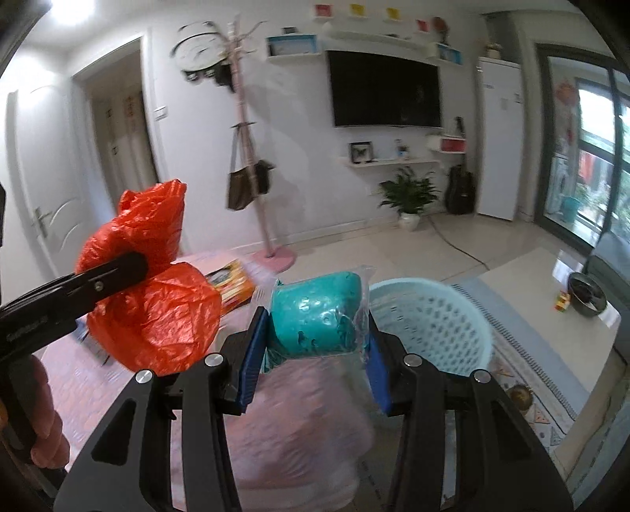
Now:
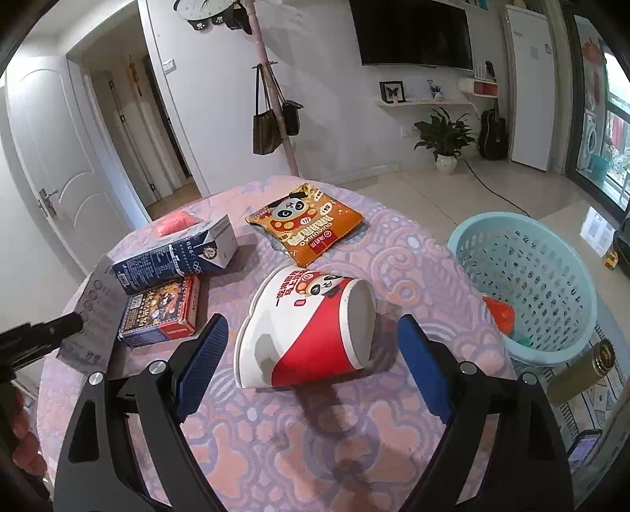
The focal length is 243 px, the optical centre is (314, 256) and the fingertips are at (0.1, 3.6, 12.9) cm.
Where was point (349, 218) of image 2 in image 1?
[250, 289]
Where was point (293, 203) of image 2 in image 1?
[223, 275]
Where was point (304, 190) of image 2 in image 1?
[231, 265]
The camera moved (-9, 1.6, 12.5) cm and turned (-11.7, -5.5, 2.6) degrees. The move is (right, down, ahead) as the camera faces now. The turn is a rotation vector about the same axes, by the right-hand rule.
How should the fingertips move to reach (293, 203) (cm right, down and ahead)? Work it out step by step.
Same point in image 1: (223, 275)
Lens distortion: too large to triangulate
Depth ≈ 26.3 cm
Right of the camera ≈ -2.3 cm
Down from the camera ≈ -5.9 cm
From the fingertips = (right, down, depth) - fingertips = (-2.3, -5.9, 26.3) - (0.1, 3.6, 12.9) = (-2.4, -9.5, 13.4) cm
If I closed now, would that point be between the fingertips? no
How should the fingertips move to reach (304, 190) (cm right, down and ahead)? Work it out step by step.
Same point in image 1: (231, 265)
Lens distortion: too large to triangulate
Depth ≈ 27.7 cm
Right of the camera ≈ -1.2 cm
Down from the camera ≈ -7.7 cm
From the fingertips = (right, down, depth) - fingertips = (-1.2, -7.7, 27.7) - (0.1, 3.6, 12.9) = (-1.3, -11.3, 14.8) cm
If I closed now, would that point be between the fingertips? no
